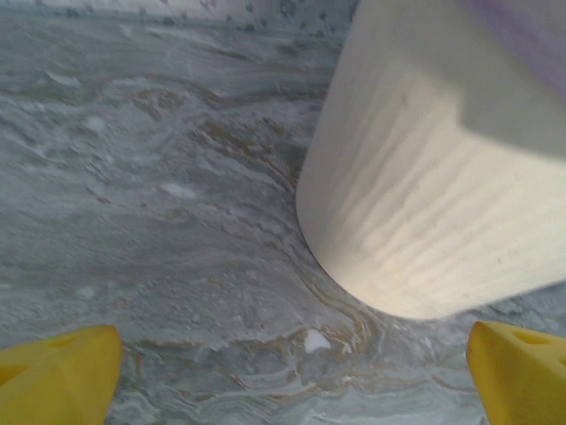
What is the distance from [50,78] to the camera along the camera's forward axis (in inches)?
13.90

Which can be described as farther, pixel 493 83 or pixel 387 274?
pixel 387 274

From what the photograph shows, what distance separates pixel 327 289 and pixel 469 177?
0.18 metres

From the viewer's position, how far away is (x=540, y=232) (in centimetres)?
15.5

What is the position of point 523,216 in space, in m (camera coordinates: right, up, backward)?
(0.104, -0.002, -0.152)

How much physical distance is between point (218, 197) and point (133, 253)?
0.299ft

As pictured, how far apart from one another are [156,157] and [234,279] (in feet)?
0.47

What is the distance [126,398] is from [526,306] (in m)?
0.37

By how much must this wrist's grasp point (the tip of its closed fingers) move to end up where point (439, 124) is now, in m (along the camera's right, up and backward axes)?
(0.065, 0.074, -0.058)

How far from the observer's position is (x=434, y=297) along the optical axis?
0.25 meters

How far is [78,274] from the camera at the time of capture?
0.26 m

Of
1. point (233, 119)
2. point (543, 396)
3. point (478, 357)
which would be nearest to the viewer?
point (543, 396)

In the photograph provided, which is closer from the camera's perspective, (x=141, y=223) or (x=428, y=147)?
(x=428, y=147)

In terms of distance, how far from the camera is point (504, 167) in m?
0.14

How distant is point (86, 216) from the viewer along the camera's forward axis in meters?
0.29

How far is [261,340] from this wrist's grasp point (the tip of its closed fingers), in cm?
18.9

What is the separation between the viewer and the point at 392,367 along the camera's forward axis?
28.4 centimetres

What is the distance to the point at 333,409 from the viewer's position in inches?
10.10

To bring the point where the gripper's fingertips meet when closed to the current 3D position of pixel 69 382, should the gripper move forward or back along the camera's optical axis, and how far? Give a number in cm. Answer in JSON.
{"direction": "back", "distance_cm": 1.9}

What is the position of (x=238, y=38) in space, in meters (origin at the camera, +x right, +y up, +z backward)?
(-0.067, 0.237, -0.470)

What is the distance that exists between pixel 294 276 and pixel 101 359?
8.93 inches

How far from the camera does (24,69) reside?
0.35m

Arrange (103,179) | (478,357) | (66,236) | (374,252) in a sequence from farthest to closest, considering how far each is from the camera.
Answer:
(103,179)
(66,236)
(374,252)
(478,357)

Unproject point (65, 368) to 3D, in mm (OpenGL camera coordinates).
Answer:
(-47, -33, -73)

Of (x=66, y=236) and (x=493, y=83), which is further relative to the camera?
(x=66, y=236)

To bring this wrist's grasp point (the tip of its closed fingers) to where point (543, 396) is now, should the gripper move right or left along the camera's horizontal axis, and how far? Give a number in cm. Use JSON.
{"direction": "right", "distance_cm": 4.8}

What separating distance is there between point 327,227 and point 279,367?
114 millimetres
